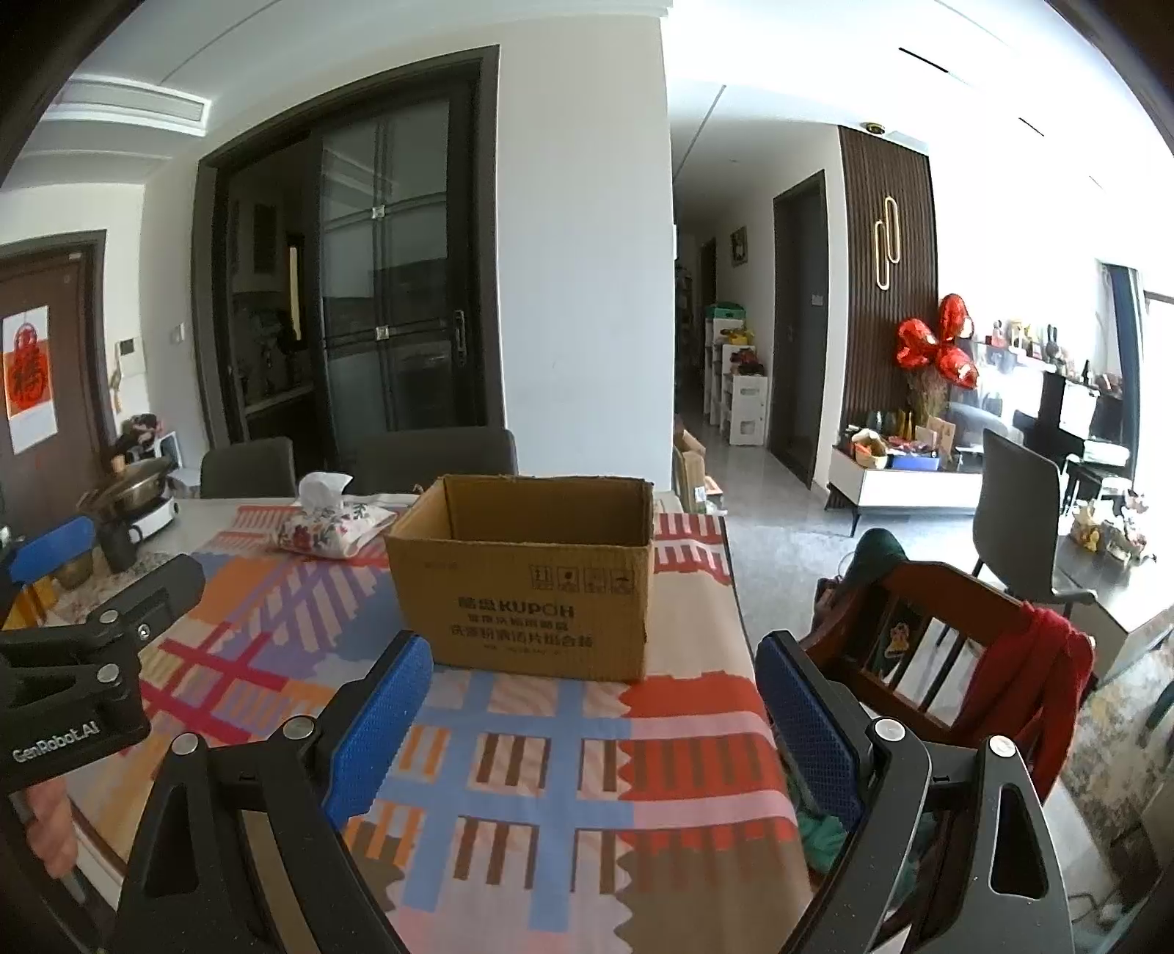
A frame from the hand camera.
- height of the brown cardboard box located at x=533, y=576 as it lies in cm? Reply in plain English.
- It's 15.0 cm tall.
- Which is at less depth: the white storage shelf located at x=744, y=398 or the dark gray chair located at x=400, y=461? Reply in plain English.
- Going with the dark gray chair.
